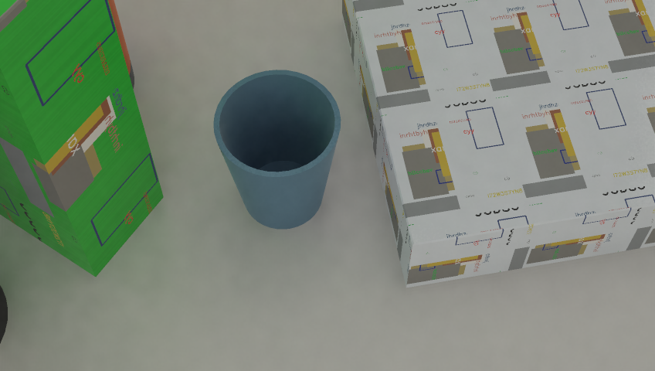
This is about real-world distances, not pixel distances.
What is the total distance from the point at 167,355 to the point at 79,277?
0.226ft

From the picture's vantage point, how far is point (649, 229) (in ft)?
1.905

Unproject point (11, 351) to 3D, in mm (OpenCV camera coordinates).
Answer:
(-168, 88, 573)

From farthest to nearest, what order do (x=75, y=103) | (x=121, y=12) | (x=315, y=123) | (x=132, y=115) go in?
(x=121, y=12)
(x=315, y=123)
(x=132, y=115)
(x=75, y=103)

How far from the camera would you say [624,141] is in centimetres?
57.3

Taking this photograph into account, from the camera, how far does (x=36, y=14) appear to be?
1.396 ft

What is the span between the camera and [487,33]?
609 mm

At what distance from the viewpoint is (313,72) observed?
66.1cm

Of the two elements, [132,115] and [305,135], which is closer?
[132,115]

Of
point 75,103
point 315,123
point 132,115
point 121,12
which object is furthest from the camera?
point 121,12

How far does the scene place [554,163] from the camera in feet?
1.859

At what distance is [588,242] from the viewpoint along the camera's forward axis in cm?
58.0

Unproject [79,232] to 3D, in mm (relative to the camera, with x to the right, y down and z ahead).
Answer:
(-127, 24, 549)

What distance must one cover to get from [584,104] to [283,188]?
0.171 m

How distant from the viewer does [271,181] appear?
0.542 metres

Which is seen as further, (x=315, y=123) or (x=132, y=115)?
(x=315, y=123)

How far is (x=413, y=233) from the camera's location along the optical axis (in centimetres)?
54.7

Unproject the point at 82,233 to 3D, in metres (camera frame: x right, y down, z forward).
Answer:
(-0.126, 0.024, 0.553)

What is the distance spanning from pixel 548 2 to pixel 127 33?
0.852 ft

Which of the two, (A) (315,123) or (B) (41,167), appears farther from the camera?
(A) (315,123)

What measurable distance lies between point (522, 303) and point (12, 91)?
0.968 feet

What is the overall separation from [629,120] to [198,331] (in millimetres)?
258

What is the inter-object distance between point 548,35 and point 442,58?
6.2 cm
